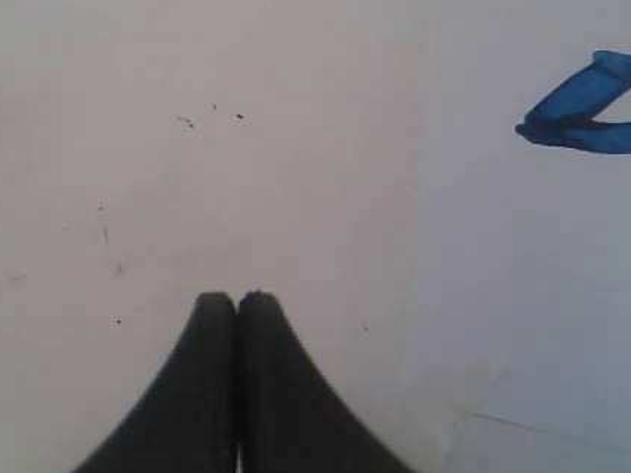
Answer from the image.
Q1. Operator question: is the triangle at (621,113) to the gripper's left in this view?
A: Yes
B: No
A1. B

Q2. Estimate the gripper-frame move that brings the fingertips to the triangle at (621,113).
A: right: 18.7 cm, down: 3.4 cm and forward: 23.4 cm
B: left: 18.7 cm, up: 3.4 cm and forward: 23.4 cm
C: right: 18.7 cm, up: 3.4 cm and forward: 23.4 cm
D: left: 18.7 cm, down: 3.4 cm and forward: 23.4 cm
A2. A

